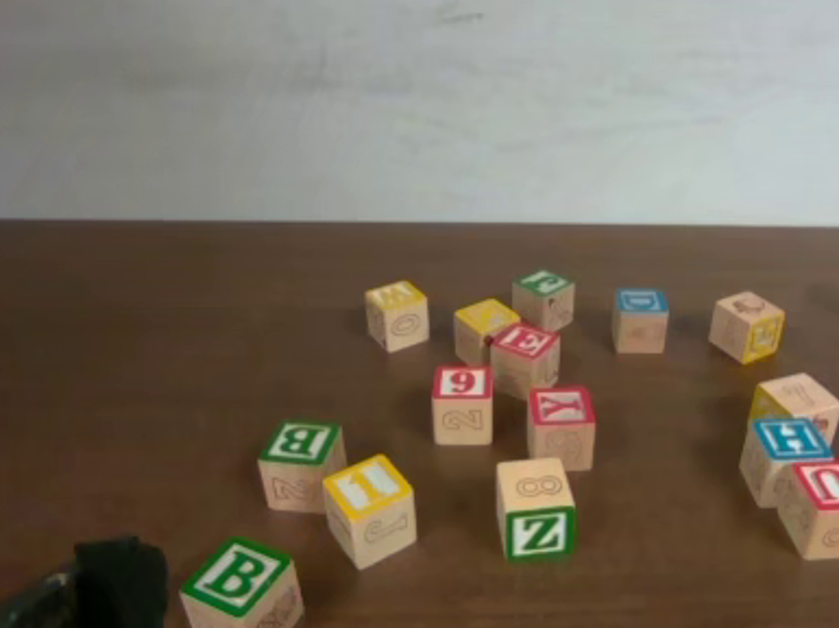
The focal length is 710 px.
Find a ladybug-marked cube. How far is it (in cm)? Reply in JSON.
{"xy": [242, 602], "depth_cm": 25.1}
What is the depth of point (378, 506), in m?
0.293
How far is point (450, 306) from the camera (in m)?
0.500
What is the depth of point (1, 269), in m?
0.545
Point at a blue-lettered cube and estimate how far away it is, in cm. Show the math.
Pixel: (785, 441)
Endpoints: (743, 479), (811, 424)
Size in pixels = sqrt((811 - 743)**2 + (479 - 424)**2) = 87 px
Physical size ~ 4.2 cm
Distance from the camera = focal length * physical size / size in pixels = 710 * 4.2 / 87 = 34.3 cm
